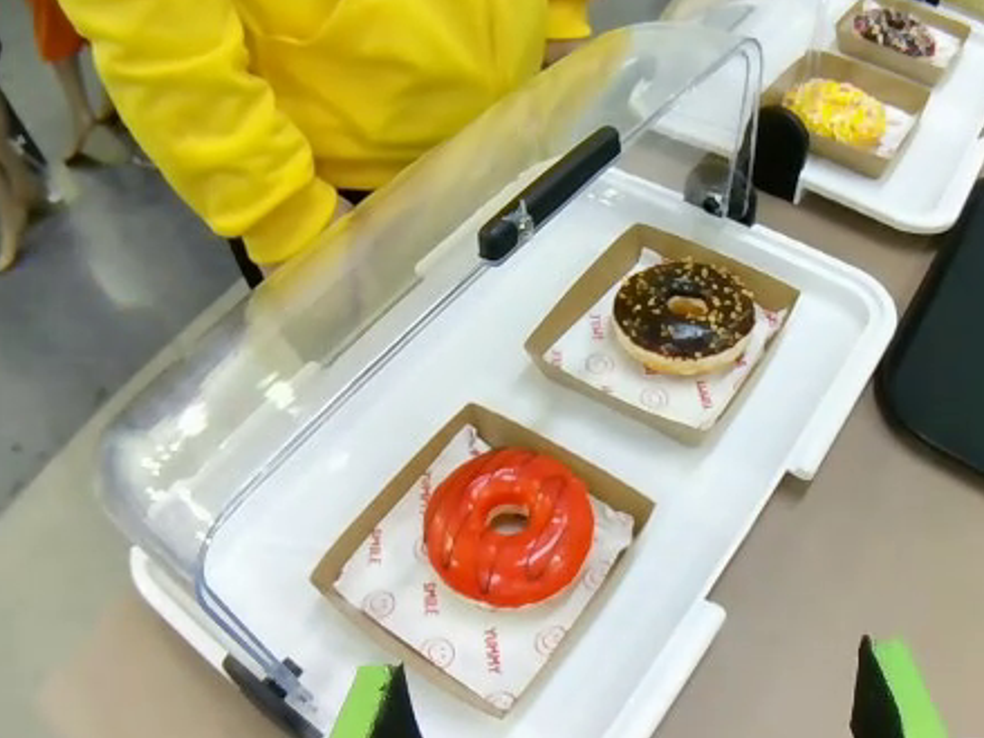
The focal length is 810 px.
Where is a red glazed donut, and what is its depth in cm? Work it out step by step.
Pixel: (505, 570)
Opposite edges: (452, 587), (568, 471)
Size in pixels = √((568 - 452)² + (587 - 471)²) = 164 px
Real size ≈ 8.8 cm
Distance from the camera = focal length · real size / size in pixels = 810 · 8.8 / 164 = 43.5 cm
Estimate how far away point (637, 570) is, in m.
0.44
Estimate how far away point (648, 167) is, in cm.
62.2
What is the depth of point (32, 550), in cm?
149.1
